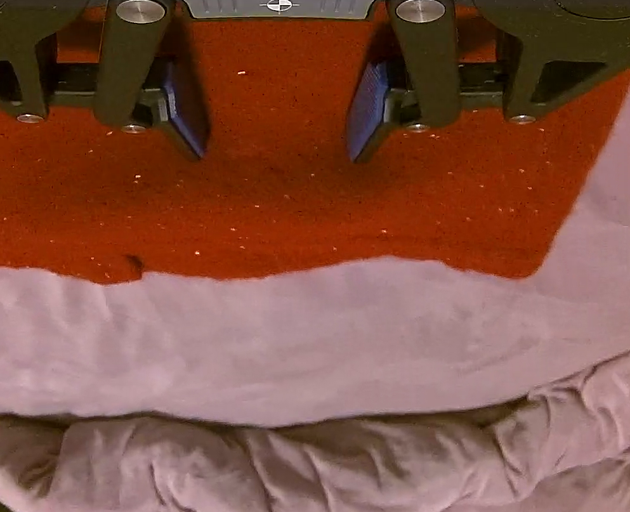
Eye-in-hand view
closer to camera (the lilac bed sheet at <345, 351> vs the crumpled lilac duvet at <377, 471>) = lilac bed sheet
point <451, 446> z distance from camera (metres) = 0.600
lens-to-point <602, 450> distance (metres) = 0.539
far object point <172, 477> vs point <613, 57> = point <172, 477>
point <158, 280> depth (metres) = 0.289
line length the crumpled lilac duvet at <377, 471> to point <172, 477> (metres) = 0.281
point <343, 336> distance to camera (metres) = 0.380
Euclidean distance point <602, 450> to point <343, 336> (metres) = 0.467
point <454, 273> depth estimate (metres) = 0.306
